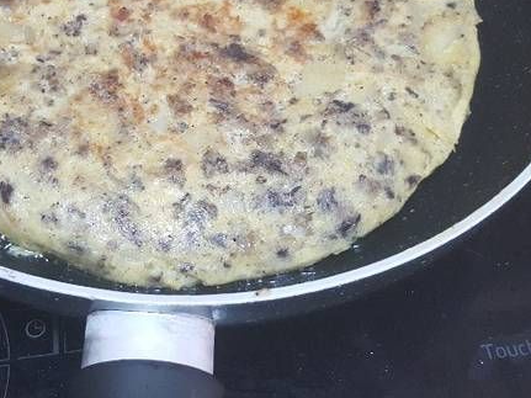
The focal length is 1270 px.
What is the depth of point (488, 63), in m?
0.46
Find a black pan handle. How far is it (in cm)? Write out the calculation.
Location: (144, 393)
Opposite edges: (72, 392), (222, 394)
Size in pixels = √((222 - 72)² + (394 - 392)²) = 150 px
Real size ≈ 4.1 cm
Distance from the camera = focal length · real size / size in pixels = 1270 · 4.1 / 150 = 34.7 cm
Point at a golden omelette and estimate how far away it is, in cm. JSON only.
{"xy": [178, 52], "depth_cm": 43.0}
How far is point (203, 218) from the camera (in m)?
0.40
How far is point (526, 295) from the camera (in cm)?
40.9
